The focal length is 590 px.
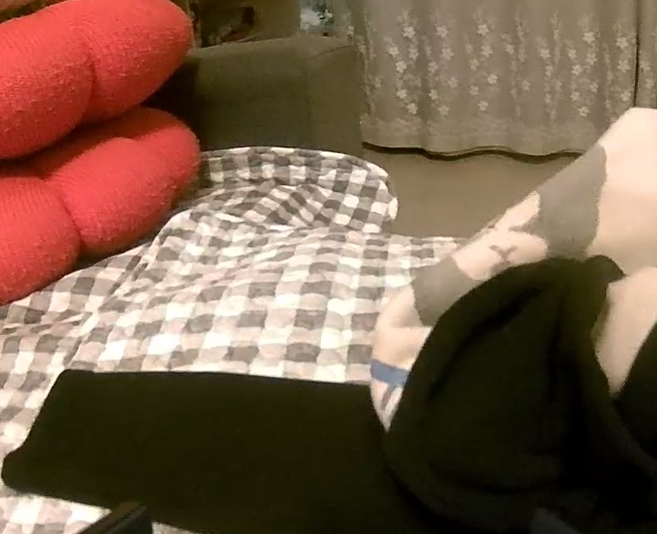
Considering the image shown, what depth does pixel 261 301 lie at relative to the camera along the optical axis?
1.179 feet

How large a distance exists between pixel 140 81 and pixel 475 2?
56.15 inches

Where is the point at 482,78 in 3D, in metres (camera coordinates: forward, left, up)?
(1.716, -0.464, 0.594)

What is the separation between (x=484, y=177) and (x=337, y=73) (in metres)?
1.10

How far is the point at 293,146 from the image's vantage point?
0.65 m

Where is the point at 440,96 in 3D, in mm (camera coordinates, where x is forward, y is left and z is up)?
(1773, -343, 541)

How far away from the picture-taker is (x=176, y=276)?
435 millimetres

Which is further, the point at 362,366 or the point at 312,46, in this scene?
the point at 312,46

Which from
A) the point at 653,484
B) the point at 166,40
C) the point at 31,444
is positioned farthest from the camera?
the point at 166,40

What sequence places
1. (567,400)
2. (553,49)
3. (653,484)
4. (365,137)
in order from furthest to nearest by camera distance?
(365,137)
(553,49)
(567,400)
(653,484)

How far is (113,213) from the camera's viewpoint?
1.529ft

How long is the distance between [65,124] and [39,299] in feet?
0.49

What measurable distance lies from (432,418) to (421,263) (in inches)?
9.48

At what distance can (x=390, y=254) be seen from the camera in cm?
42.6

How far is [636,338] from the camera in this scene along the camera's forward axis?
14.8 cm

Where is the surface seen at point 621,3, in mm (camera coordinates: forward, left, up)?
(1462, -839, 817)

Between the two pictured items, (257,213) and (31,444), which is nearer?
(31,444)

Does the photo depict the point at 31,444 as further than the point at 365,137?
No

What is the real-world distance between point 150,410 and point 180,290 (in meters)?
0.13

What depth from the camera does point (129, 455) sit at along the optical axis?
24.7cm

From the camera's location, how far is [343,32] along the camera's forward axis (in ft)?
5.97

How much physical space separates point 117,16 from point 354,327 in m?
0.35

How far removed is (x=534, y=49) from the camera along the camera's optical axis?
1.64 metres
